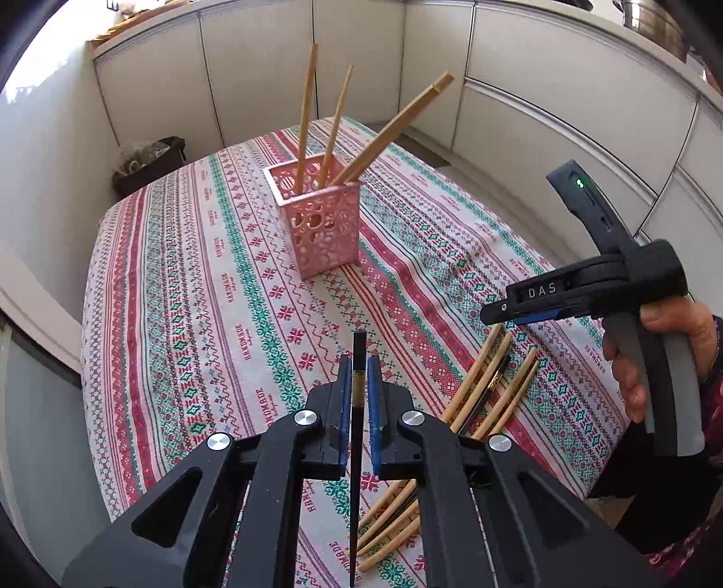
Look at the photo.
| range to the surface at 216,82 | 65.8 cm |
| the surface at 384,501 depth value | 16.3 cm |
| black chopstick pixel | 359,341 |
